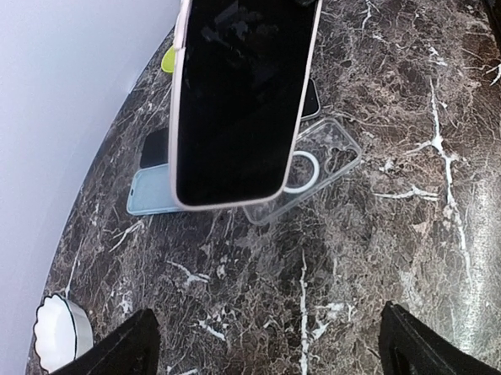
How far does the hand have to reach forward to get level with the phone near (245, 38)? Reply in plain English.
Still 81 mm.
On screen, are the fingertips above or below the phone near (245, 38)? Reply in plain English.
In the frame, the fingertips are below the phone near (245, 38).
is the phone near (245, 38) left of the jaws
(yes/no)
Yes.
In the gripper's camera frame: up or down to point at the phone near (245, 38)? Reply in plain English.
Shift up, then it points at the phone near (245, 38).
